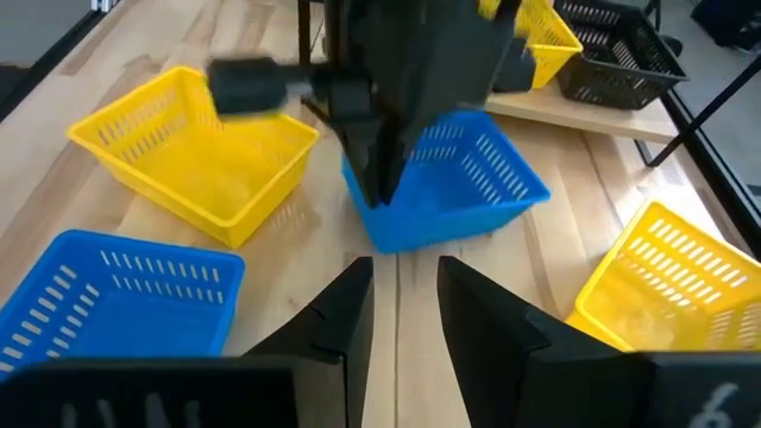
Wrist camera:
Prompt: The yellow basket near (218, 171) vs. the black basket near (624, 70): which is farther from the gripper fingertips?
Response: The black basket.

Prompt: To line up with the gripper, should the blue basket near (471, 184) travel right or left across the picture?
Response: Left.

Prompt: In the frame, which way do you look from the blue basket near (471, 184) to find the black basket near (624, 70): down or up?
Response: Up.

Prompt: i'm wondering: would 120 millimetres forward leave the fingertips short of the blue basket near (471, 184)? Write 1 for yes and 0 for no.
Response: 1

